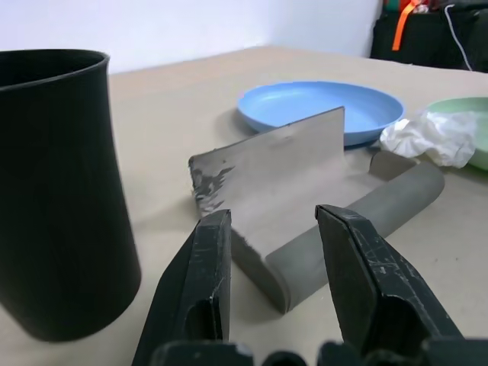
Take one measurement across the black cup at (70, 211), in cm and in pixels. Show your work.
Physical size ~ 13.8 cm
Opposite edges: (70, 49), (70, 339)
Size in the image = 339 - 49 = 290 px
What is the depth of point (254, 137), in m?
0.196
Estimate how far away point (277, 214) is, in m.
0.221
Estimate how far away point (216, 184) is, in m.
0.191
